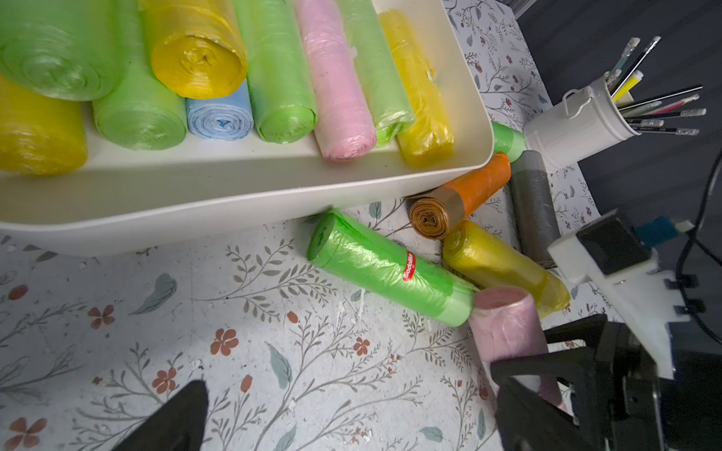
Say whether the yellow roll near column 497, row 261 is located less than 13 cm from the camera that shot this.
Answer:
no
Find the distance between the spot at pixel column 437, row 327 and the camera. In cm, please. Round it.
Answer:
28 cm or so.
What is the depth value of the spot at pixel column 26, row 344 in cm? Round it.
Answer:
Somewhere near 14 cm.
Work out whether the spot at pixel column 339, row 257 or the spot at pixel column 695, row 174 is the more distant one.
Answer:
The spot at pixel column 695, row 174, it's more distant.
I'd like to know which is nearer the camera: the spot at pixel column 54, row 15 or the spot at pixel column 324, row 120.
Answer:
the spot at pixel column 54, row 15
